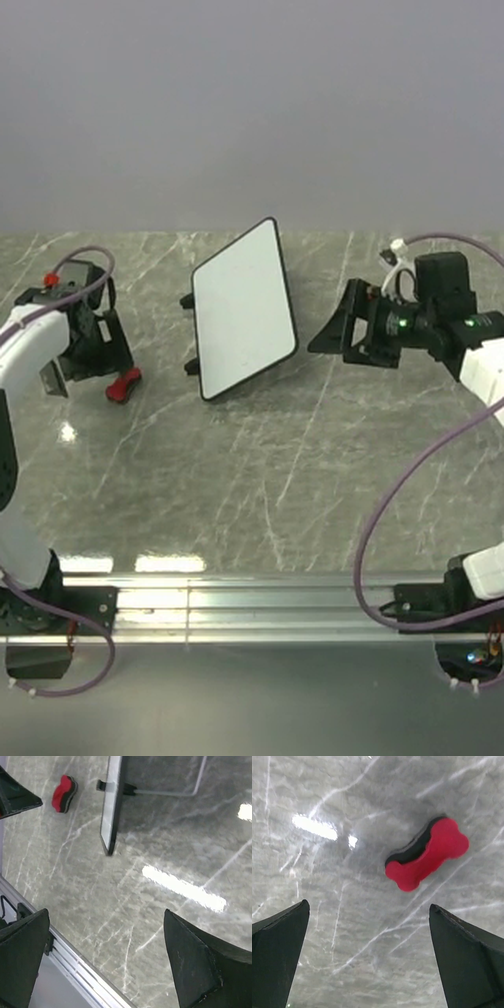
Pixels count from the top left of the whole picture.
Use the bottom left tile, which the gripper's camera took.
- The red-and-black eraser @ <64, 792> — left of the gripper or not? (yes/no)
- Yes.
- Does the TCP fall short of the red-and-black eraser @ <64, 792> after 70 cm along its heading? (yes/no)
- No.
